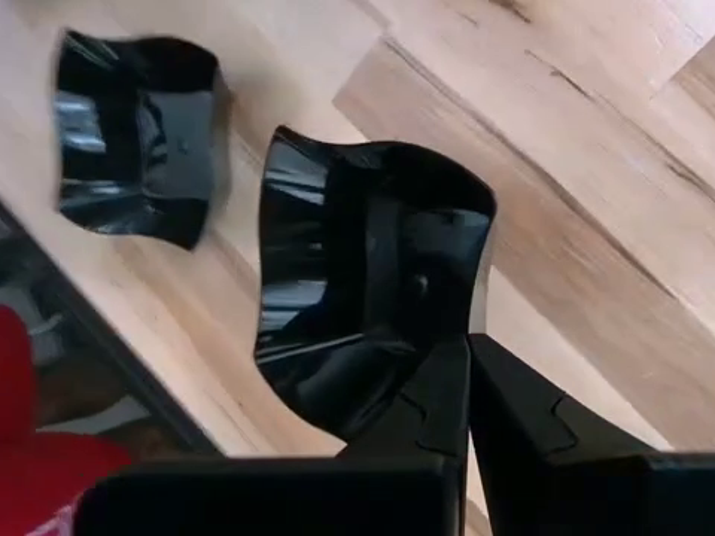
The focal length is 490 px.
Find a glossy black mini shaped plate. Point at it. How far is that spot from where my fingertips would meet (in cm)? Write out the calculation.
Where the fingertips would meet: pixel (473, 352), depth ≈ 10.9 cm
Glossy black mini shaped plate: pixel (140, 97), depth ≈ 21.3 cm
Forward = object depth - fingertip depth = 21.3 - 10.9 = 10.4 cm
Right of the fingertips ≈ -13.7 cm
Down from the fingertips ≈ -9.5 cm
Straight-line distance = √(forward² + right² + down²) = √(10.4² + (-13.7)² + (-9.5)²) = 19.6 cm
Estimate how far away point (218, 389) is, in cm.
26.0
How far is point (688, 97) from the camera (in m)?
0.182
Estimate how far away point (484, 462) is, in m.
0.087
